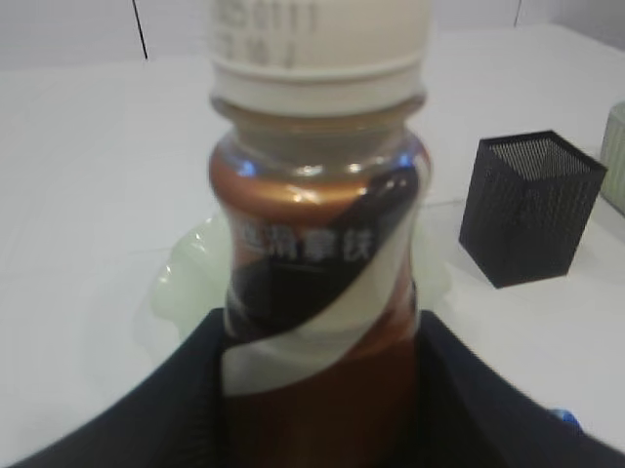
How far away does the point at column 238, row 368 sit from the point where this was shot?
roughly 3.7 in

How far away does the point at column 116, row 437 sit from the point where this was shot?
roughly 2.7 in

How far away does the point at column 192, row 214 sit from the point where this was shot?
roughly 20.4 in

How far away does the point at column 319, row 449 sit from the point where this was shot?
roughly 3.5 in

